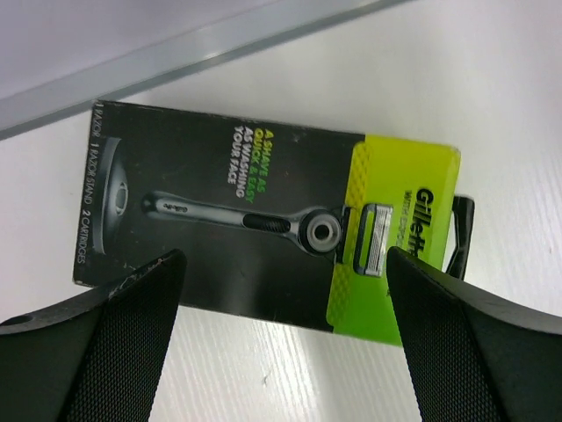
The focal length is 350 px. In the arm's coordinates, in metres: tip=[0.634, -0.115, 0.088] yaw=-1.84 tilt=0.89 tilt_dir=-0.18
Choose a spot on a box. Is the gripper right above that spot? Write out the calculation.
Box: at (285, 215)
Going straight down, the gripper lands at: (286, 251)
Error right in the image ≈ 0.001 m
Error up in the image ≈ 0.017 m
Image right, in the arm's axes = (cos(yaw), sin(yaw)) = (cos(-1.84), sin(-1.84)) = (-0.266, -0.964)
Image up, in the arm's axes = (-sin(yaw), cos(yaw)) = (0.964, -0.266)
Move = error right · image right + error up · image up = 0.001 · (-0.266, -0.964) + 0.017 · (0.964, -0.266) = (0.016, -0.005) m
Goal = tip + move = (0.634, -0.115) + (0.016, -0.005) = (0.650, -0.120) m
Distance to move = √(0.016² + (-0.005)²) = 0.017 m
Lined up (within 0.02 m)? 0.017 < 0.02, so yes
